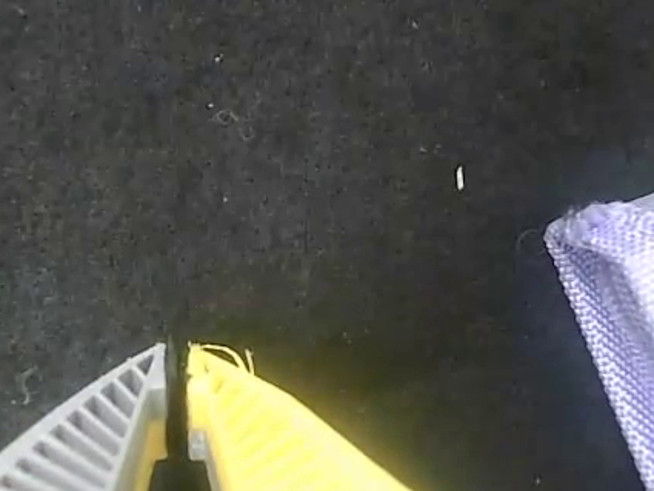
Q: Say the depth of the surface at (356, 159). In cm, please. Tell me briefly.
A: Roughly 15.8 cm from the viewpoint.
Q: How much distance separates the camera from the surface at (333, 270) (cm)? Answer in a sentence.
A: I'd say 15.6 cm.
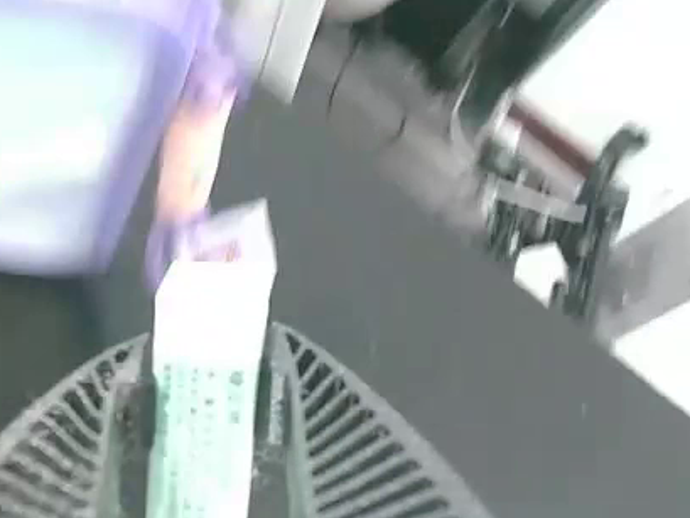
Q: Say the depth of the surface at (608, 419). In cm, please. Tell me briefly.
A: Roughly 43.0 cm from the viewpoint.
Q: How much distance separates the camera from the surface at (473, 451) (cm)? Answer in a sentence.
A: I'd say 37.5 cm.
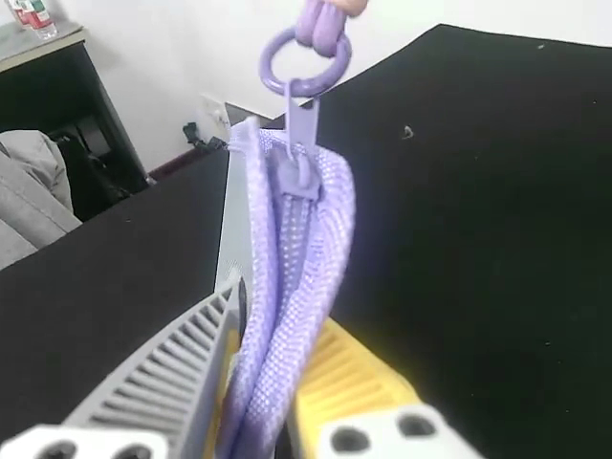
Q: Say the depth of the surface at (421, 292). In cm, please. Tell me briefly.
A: Roughly 31.6 cm from the viewpoint.
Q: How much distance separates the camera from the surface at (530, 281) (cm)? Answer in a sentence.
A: I'd say 30.1 cm.
